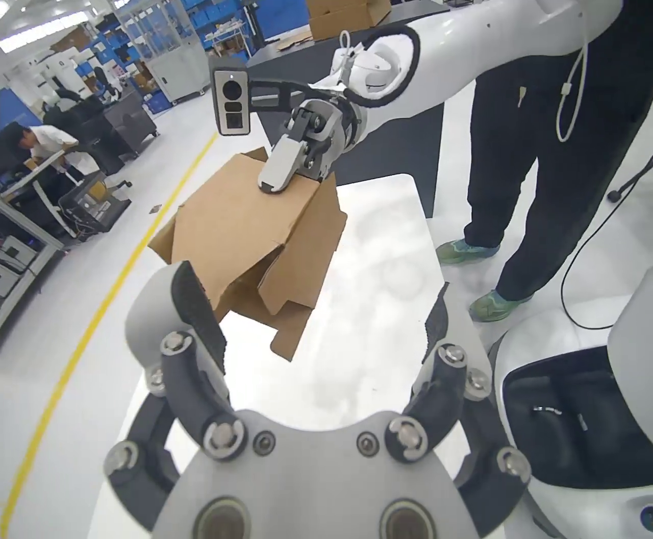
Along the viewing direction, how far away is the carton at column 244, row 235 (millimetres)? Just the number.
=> 168
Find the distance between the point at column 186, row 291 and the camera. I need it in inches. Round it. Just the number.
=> 4
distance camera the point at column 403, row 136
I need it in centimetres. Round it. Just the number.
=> 100
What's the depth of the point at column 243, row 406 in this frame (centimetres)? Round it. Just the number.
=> 39
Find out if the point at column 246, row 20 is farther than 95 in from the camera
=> yep
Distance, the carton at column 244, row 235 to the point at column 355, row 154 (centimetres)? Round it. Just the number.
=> 106
